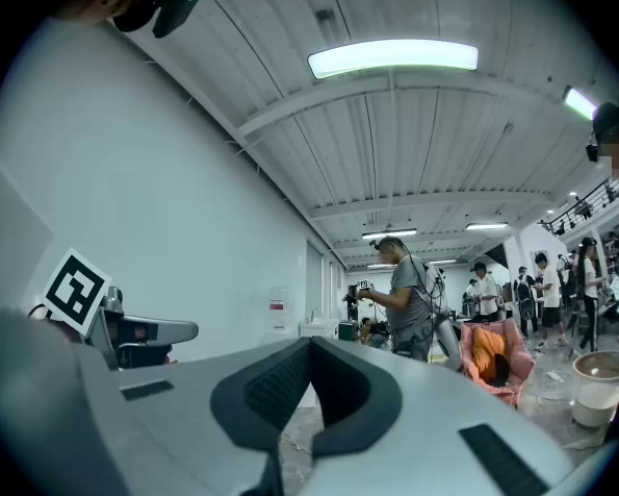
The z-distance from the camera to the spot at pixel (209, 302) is 44 in.
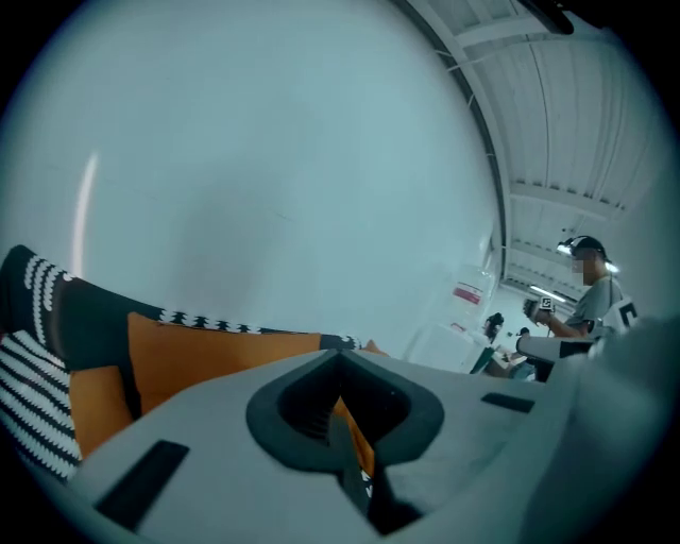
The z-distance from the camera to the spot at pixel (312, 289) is 23 in.
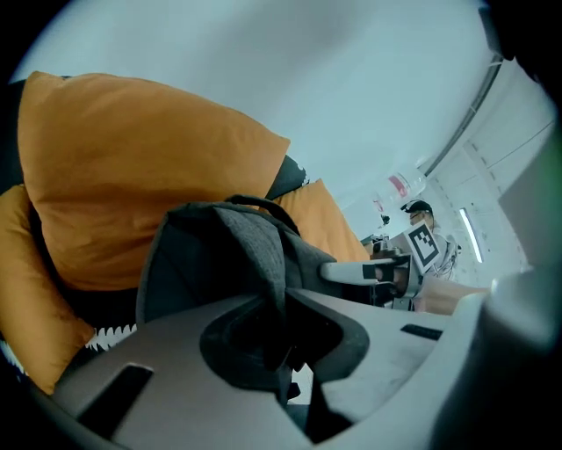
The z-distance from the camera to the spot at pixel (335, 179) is 32 in.
